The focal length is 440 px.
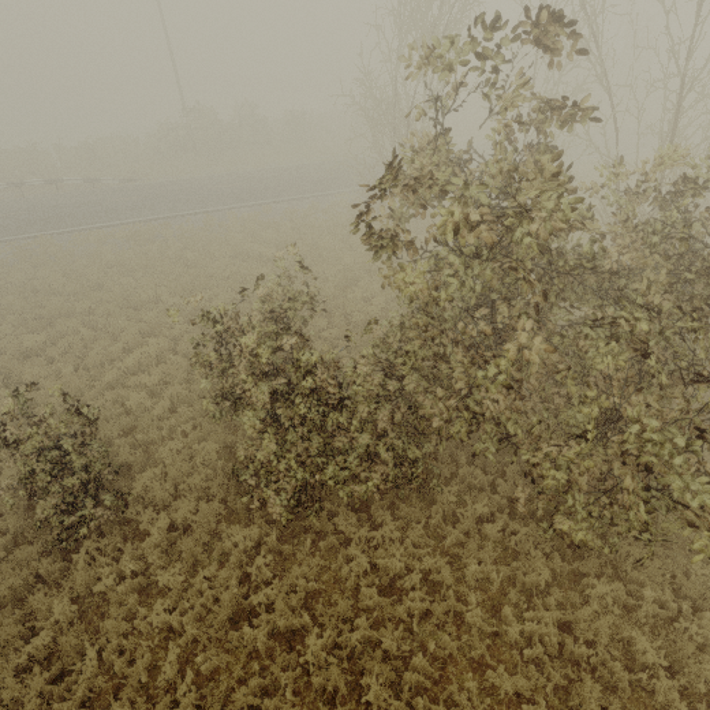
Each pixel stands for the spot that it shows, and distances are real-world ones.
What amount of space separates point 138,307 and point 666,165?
1586 cm

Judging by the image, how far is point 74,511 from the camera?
9441 mm

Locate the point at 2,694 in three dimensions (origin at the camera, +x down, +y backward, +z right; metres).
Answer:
(5.01, -6.89, -5.22)

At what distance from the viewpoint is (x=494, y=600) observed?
25.1ft

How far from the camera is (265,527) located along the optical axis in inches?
343

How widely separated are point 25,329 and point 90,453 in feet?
30.6

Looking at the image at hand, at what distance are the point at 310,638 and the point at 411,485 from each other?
114 inches

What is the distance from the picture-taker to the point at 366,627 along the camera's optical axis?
286 inches

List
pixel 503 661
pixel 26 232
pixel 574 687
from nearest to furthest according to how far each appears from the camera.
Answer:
pixel 574 687 → pixel 503 661 → pixel 26 232

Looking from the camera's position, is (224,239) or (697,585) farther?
(224,239)

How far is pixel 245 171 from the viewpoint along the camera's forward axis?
29.6 meters

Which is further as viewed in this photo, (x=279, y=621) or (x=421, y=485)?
(x=421, y=485)

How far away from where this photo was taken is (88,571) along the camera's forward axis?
853 centimetres

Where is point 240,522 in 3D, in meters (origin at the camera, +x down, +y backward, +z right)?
(3.41, -9.20, -2.32)

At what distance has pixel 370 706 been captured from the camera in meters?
6.66

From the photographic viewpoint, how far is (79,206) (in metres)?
24.8

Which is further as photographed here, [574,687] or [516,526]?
[516,526]

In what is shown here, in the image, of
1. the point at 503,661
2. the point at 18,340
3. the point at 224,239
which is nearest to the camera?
the point at 503,661

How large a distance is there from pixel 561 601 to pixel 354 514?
3.95m

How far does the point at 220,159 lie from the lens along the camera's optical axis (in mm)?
33663

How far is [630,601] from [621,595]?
16 centimetres

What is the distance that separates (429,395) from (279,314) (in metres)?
3.97

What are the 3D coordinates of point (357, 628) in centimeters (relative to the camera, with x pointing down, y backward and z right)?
(452, -742, 5)
